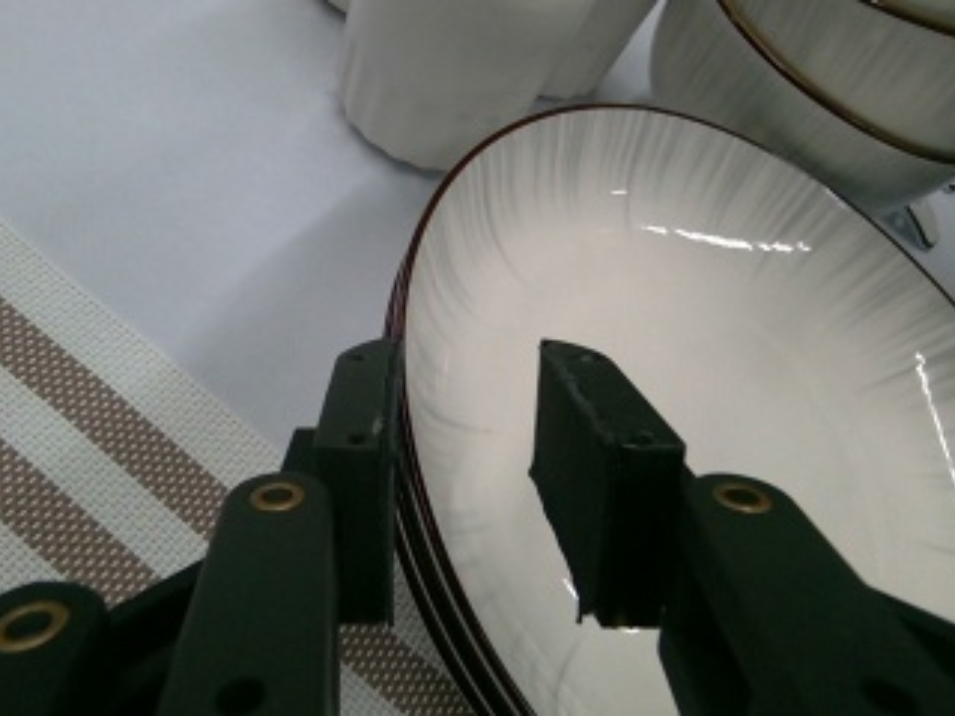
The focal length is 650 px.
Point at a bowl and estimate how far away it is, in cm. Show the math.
Pixel: (720, 79)
Endpoints: (654, 35), (943, 184)
Size in the image = sqrt((943 - 654)^2 + (184 - 35)^2) = 325 px
Real size: about 9.9 cm
Depth = focal length * real size / size in the image = 650 * 9.9 / 325 = 19.8 cm
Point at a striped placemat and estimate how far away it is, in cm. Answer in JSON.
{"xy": [10, 454], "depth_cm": 13.5}
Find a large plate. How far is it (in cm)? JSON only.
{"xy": [625, 237], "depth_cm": 18.4}
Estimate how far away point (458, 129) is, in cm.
18.9
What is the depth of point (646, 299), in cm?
18.4
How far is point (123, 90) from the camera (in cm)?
18.8
